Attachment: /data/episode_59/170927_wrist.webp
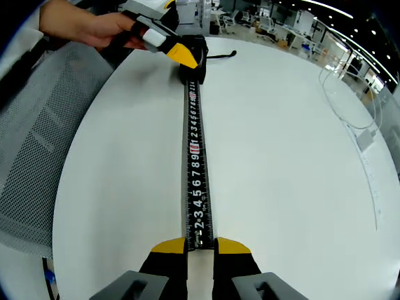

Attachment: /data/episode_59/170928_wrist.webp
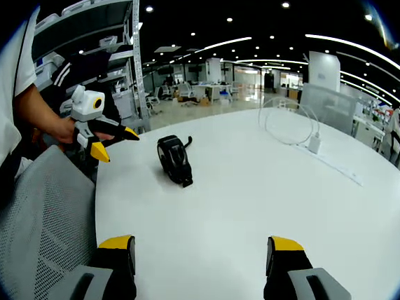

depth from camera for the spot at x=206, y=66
526.4 cm
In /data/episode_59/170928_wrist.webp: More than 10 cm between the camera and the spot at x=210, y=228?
yep
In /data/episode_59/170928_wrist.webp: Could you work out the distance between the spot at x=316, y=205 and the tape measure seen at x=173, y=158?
29.4 cm
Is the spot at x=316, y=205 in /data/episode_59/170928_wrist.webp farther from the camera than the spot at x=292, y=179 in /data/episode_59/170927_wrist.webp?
yep
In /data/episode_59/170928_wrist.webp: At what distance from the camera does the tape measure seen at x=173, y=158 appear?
28.9 cm
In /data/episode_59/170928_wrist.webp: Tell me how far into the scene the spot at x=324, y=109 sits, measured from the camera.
80.0 cm
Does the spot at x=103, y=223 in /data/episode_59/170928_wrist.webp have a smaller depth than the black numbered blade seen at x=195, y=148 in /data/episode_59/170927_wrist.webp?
nope
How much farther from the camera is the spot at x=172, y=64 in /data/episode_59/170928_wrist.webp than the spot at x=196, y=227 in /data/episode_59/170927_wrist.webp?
508.1 cm
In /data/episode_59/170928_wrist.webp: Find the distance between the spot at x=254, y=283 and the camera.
11.2 cm
